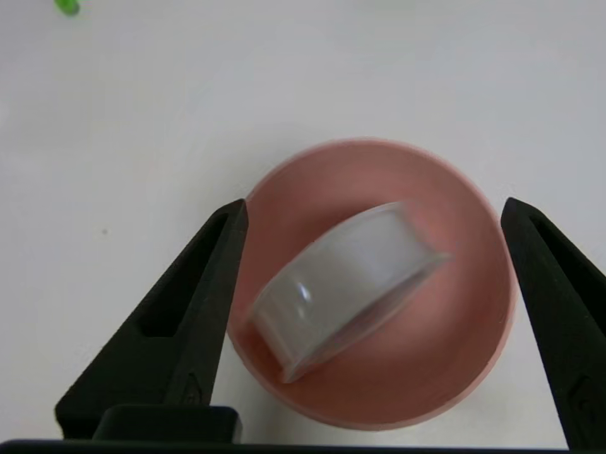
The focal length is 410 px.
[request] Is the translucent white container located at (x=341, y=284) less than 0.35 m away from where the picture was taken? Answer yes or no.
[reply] yes
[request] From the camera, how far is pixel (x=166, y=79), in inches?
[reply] 13.9 in
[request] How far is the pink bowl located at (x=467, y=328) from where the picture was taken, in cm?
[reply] 23.1 cm
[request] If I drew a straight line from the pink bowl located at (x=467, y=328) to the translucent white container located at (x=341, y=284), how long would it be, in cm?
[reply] 9.8 cm
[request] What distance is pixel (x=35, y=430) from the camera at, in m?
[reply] 0.265 m
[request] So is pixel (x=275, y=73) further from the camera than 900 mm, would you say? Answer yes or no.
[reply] no
